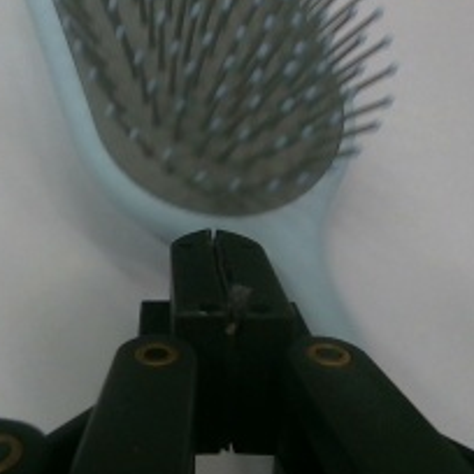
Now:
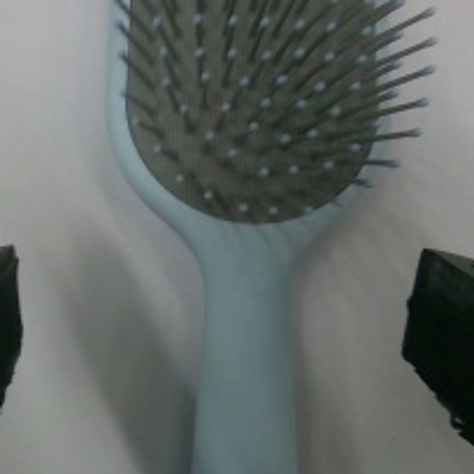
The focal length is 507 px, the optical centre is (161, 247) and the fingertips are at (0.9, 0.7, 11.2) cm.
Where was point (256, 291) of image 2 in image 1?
[298, 274]
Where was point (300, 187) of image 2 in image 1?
[300, 158]
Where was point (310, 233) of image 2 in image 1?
[322, 201]
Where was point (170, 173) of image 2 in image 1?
[171, 185]
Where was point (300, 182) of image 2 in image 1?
[299, 154]
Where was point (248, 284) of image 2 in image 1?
[291, 271]
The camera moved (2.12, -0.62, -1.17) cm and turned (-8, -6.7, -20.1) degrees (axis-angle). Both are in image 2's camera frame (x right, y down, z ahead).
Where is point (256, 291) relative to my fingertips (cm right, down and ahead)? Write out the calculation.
In image 1: (298, 274)
Lens distortion: small
Without the rotation = (298, 274) rotated by (8, 6.7, 20.1) degrees = (356, 262)
Disparity in x = 356 − 256 = 100 px
Pixels from centre = 356 − 161 = 195 px
Depth = (focal length × move right − pixels from centre × move ahead) / disparity = (507 × 2.12 − 195 × (-1.17)) / 100 = (1074.84 − (-228.15)) / 100 = 1302.99 / 100 = 13.0 cm
Right of the camera = (x − centre x) × depth / focal length = (256 − 161) × 13.0 / 507 = 2.4 cm
Down from the camera = (y − centre y) × depth / focal length = (291 − 247) × 13.0 / 507 = 1.1 cm
From the fingertips = (right, down, depth) − fingertips = (2.4, 1.1, 13.0) − (0.9, 0.7, 11.2) = (1.5, 0.4, 1.8) cm
Between the fingers? no
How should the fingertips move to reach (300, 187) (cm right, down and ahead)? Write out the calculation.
In image 1: (300, 158)
Lens distortion: small
Without the rotation = (300, 158) rotated by (8, 6.7, 20.1) degrees = (407, 147)
Disparity in x = 407 − 300 = 107 px
Pixels from centre = 407 − 161 = 246 px
Depth = (focal length × move right − pixels from centre × move ahead) / disparity = (507 × 2.12 − 246 × (-1.17)) / 107 = (1074.84 − (-287.82)) / 107 = 1362.66 / 107 = 12.7 cm
Right of the camera = (x − centre x) × depth / focal length = (300 − 161) × 12.7 / 507 = 3.5 cm
Down from the camera = (y − centre y) × depth / focal length = (187 − 247) × 12.7 / 507 = -1.5 cm
From the fingertips = (right, down, depth) − fingertips = (3.5, -1.5, 12.7) − (0.9, 0.7, 11.2) = (2.6, -2.2, 1.5) cm
Between the fingers? no
